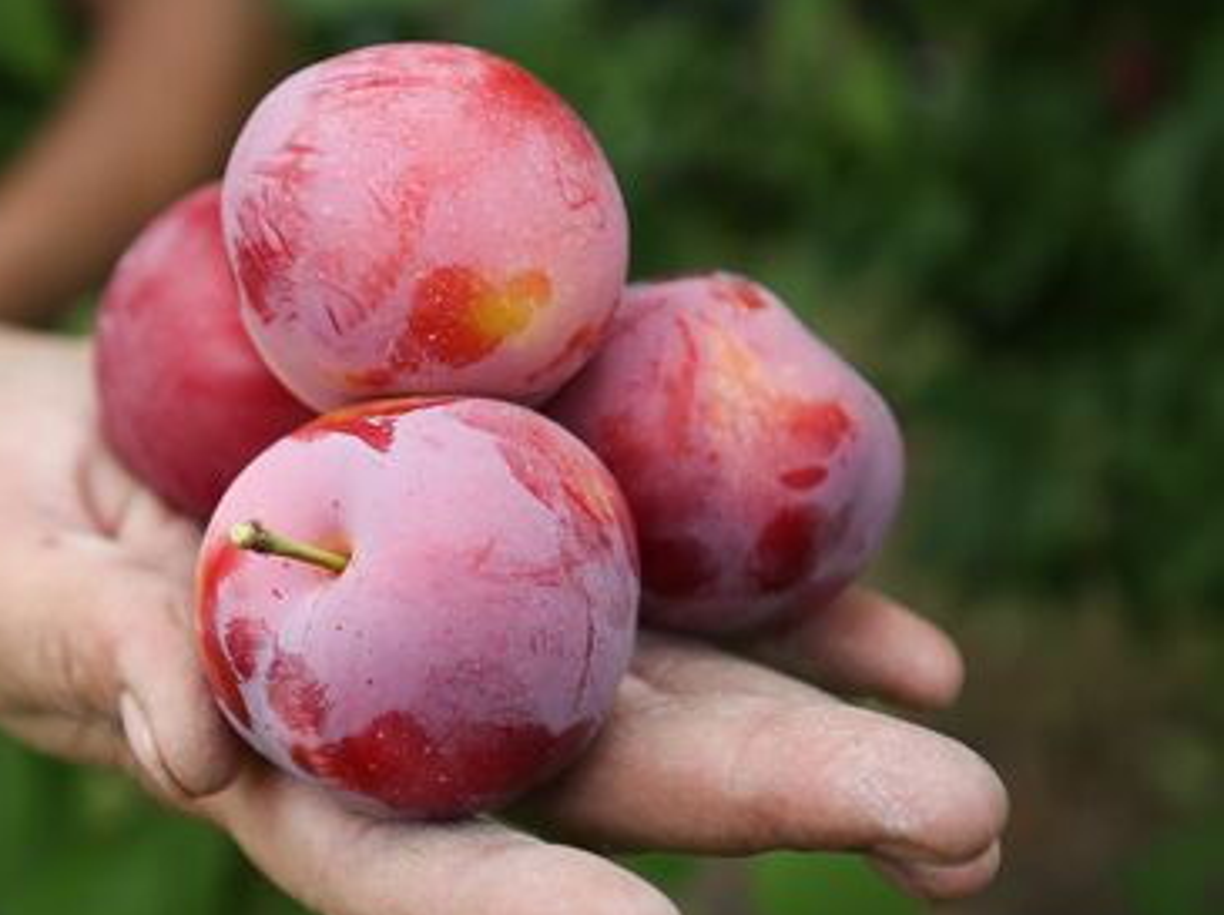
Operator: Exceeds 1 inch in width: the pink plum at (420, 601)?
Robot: Yes.
